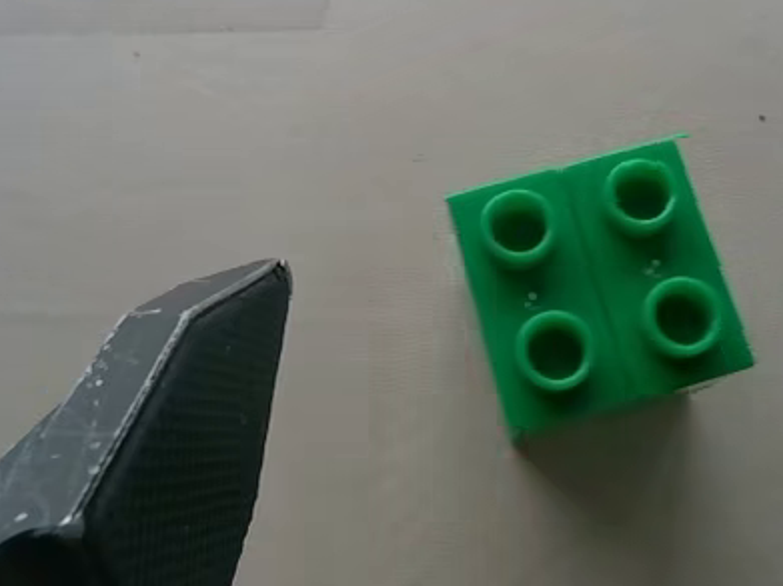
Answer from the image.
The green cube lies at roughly 10.7 centimeters from the camera.
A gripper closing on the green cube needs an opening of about 3.3 centimeters.
